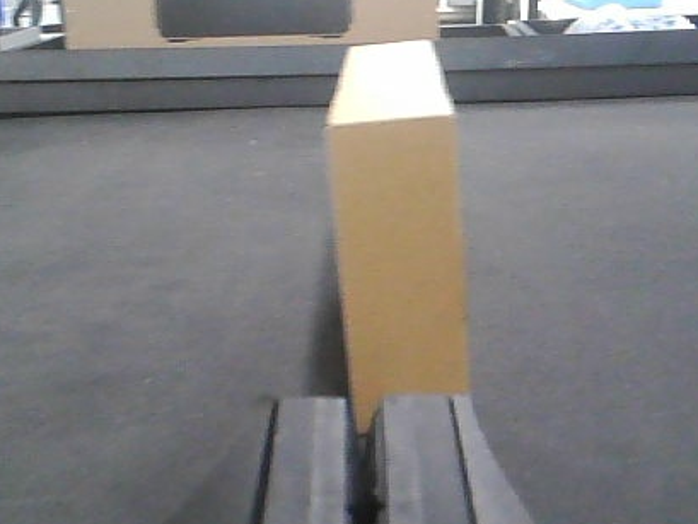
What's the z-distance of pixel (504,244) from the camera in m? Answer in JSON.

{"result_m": 0.607}

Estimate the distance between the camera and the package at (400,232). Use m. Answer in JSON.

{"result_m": 0.331}

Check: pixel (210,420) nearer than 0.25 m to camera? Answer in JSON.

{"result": false}

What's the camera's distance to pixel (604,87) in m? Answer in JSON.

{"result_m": 1.015}

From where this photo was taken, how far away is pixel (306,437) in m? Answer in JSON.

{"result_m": 0.110}

